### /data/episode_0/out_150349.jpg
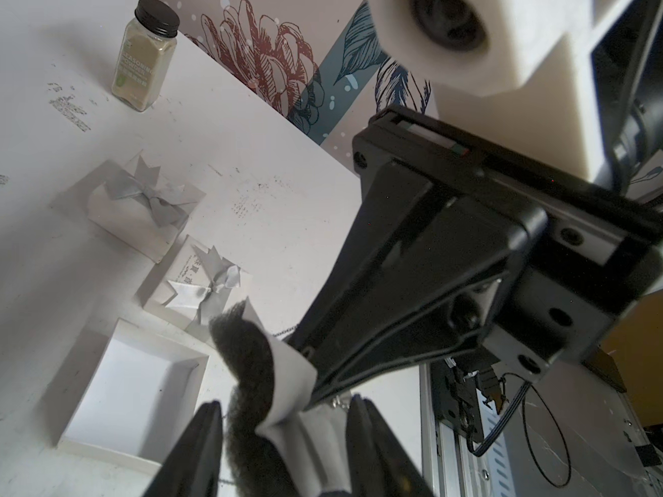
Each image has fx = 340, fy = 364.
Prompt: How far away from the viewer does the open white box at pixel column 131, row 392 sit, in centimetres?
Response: around 23.4 centimetres

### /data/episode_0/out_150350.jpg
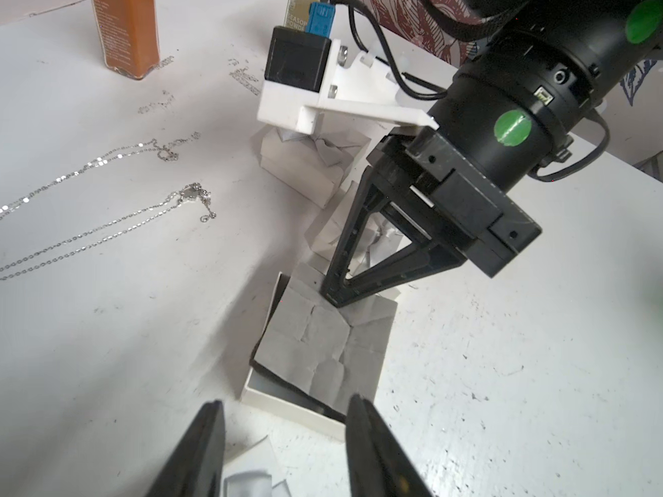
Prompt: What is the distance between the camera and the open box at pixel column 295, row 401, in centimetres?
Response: around 19.7 centimetres

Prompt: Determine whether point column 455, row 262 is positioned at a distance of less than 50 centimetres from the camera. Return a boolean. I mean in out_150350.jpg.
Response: true

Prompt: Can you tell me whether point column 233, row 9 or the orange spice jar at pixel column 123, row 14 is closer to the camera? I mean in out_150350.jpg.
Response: the orange spice jar at pixel column 123, row 14

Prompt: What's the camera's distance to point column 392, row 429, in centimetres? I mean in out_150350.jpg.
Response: around 23.1 centimetres

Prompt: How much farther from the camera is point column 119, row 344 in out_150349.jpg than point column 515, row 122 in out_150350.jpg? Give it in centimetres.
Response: 8.3 centimetres

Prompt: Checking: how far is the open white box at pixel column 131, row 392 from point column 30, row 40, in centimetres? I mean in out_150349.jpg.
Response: around 37.4 centimetres

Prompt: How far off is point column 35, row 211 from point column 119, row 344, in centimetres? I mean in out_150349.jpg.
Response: around 12.5 centimetres

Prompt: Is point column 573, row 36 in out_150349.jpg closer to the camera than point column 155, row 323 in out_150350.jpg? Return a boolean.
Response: true

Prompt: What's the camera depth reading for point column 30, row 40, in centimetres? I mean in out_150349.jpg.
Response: around 31.9 centimetres

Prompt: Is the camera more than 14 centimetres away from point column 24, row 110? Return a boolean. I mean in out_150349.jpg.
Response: true

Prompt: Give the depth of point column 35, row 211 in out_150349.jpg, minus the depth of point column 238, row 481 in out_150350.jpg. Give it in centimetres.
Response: 8.8 centimetres

